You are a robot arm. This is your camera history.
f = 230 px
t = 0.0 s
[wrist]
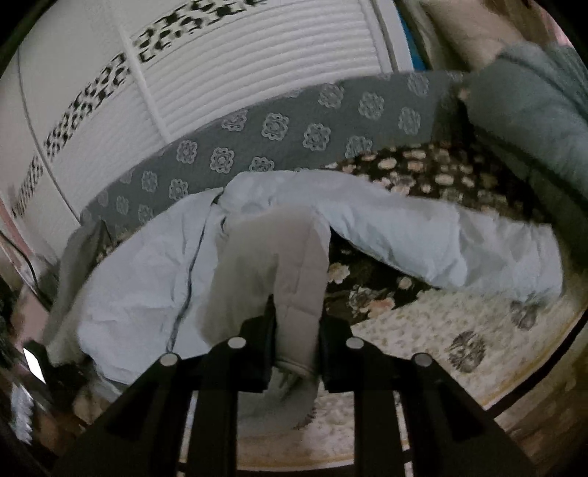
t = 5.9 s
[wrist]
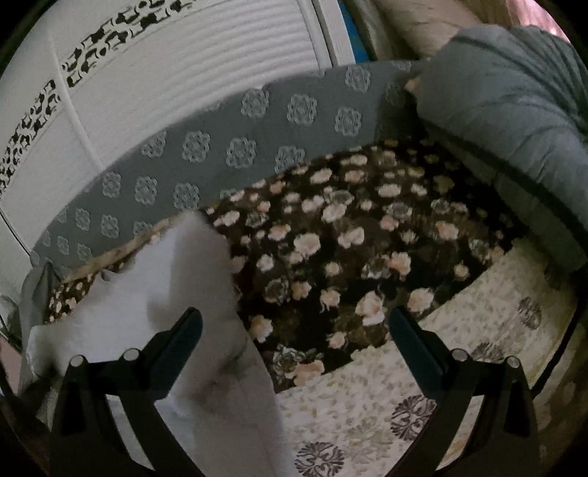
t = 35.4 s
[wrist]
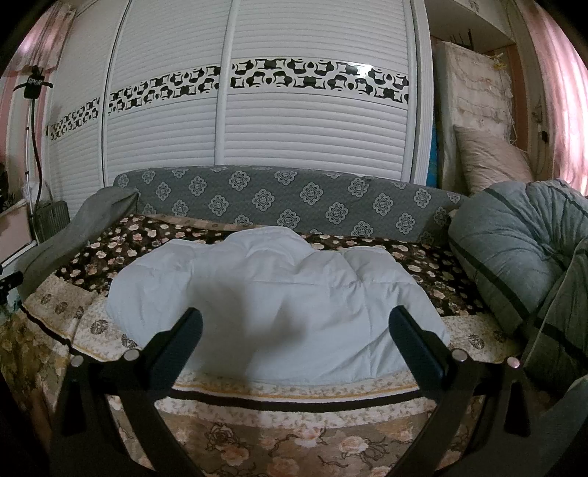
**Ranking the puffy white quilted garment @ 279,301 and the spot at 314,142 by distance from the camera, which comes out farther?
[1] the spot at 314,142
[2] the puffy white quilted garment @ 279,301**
1

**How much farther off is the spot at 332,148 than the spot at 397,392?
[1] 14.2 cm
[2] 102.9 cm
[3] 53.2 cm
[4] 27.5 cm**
3

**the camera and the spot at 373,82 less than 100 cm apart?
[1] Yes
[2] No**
1

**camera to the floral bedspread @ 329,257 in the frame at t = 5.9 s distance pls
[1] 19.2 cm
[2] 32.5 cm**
2

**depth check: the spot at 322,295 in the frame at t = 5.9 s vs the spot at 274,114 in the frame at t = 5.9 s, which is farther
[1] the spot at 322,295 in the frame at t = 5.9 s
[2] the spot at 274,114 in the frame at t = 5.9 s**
2

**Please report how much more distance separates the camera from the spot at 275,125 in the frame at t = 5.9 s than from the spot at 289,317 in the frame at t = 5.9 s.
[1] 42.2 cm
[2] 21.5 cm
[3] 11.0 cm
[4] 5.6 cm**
2

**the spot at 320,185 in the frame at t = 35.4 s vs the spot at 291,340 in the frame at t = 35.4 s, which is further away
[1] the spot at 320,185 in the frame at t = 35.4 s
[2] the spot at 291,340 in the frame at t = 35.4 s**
1

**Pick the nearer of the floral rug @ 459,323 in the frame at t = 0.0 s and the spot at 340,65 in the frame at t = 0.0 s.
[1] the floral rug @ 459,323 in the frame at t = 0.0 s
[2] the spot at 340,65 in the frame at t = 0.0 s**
1

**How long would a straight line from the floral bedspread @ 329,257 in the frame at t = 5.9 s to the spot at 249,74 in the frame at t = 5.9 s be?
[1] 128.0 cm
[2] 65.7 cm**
2

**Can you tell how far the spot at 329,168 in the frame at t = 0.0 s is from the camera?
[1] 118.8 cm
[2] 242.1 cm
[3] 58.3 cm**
3

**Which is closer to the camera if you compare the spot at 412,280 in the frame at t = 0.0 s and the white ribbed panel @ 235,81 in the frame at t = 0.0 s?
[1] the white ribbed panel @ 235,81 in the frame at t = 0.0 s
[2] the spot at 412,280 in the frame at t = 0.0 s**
2

